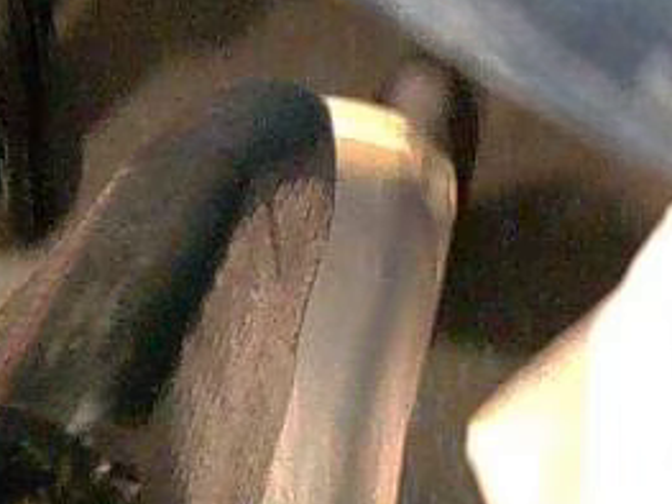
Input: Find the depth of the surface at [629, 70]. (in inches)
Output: Depth: 9.4 inches.
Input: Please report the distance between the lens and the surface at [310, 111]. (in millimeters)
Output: About 92 millimeters from the camera.
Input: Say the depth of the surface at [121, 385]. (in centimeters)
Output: Roughly 6.2 centimeters.
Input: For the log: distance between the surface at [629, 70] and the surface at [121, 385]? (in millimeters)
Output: Looks like 201 millimeters.
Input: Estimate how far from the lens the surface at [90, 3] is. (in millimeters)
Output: Close to 726 millimeters.
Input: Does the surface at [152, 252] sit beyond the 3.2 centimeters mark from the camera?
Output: yes
